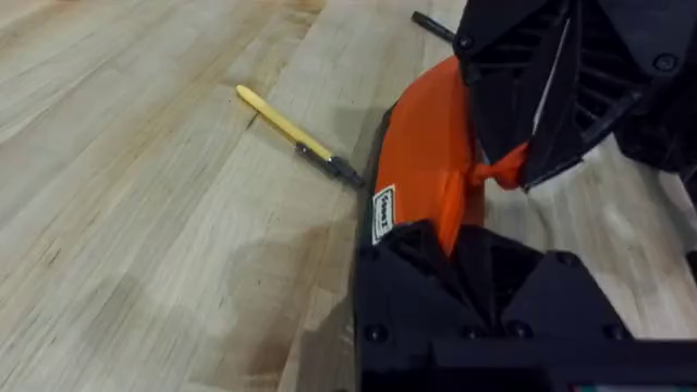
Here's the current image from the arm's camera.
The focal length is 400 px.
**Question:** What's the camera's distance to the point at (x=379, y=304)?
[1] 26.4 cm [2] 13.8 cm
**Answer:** [2]

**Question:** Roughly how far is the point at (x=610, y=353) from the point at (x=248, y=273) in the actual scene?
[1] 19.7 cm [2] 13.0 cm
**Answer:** [1]

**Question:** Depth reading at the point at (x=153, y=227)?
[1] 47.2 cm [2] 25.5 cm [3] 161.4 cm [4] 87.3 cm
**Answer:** [2]

